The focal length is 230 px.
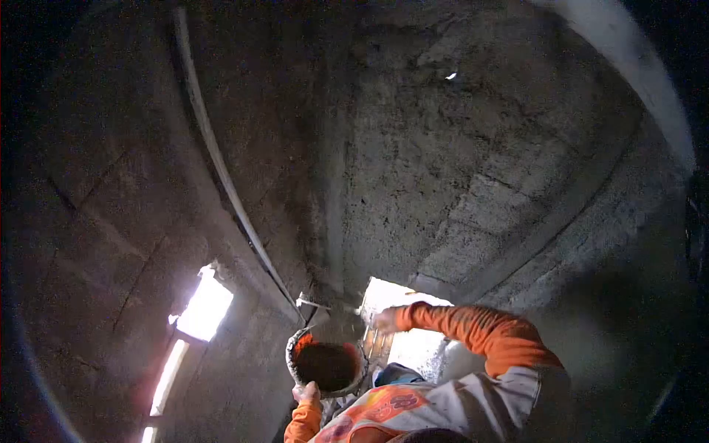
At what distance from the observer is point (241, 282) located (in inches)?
27.78

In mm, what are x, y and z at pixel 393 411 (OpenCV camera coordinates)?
(46, 240, 220)

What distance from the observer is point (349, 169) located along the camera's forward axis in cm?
68.0

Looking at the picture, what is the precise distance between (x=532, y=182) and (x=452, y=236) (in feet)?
1.156

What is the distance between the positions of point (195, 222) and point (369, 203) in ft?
1.782

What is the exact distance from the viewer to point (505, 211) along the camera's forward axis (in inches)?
23.07

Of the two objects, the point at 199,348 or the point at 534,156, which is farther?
the point at 199,348

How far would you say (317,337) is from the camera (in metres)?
1.684

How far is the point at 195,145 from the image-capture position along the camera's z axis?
350mm

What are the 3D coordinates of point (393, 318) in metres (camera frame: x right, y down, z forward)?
(0.085, 0.216, 0.504)

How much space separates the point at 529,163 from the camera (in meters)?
0.446

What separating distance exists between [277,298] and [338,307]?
615 millimetres

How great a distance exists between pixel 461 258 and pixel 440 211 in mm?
270

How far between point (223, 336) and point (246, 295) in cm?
19.2

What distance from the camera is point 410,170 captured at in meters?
0.602

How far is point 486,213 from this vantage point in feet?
2.047

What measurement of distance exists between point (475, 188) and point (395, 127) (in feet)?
0.911

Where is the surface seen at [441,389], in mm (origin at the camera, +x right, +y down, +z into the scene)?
(118, 229, 244)

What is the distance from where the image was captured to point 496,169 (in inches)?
19.56
